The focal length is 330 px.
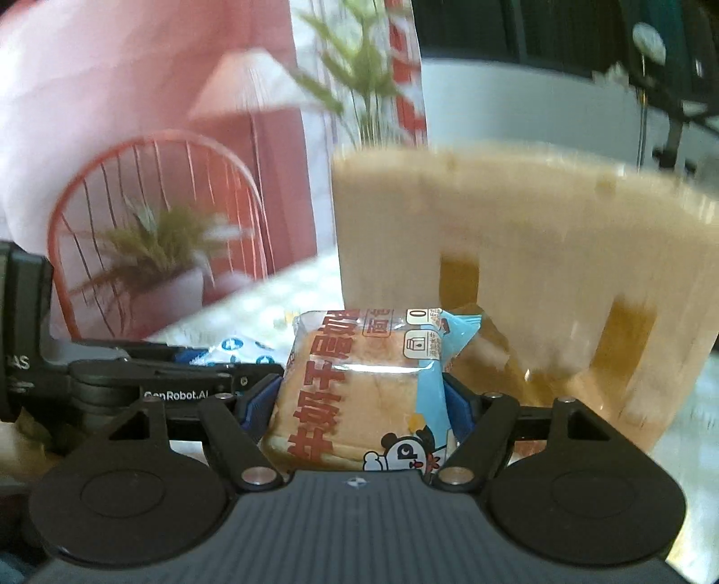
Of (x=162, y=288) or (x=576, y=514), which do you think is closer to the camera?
(x=576, y=514)

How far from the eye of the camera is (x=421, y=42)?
1029 millimetres

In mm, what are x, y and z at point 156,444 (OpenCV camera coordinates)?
(-44, 32, 59)

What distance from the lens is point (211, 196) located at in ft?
1.72

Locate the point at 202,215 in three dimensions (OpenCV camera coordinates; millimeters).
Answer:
(-263, -143, 523)

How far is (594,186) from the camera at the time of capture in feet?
0.41

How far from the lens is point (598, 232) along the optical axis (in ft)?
0.43

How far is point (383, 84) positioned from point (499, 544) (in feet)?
2.75

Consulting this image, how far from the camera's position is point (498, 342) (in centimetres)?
20.2

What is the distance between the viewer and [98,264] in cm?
42.0

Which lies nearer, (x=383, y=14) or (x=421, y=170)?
(x=421, y=170)

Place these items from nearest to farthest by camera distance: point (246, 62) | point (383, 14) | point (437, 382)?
1. point (437, 382)
2. point (246, 62)
3. point (383, 14)

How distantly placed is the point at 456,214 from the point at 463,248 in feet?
0.07

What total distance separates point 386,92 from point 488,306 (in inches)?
27.48

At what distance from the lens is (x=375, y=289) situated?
26.9cm

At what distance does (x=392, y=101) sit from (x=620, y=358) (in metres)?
0.76

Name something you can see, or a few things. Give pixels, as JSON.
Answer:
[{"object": "wrapped bread", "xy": [354, 399]}]

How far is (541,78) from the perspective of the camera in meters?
0.95
